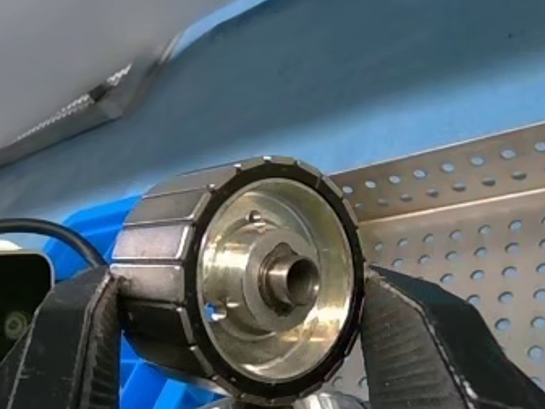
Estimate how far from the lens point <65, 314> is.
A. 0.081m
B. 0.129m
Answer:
A. 0.081m
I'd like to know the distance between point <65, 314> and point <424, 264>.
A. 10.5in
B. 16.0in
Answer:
A. 10.5in
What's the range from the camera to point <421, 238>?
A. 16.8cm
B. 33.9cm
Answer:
B. 33.9cm
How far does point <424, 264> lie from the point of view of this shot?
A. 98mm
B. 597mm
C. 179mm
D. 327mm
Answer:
D. 327mm
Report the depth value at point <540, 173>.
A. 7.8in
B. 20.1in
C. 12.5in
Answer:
C. 12.5in
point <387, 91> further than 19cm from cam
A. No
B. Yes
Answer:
B. Yes
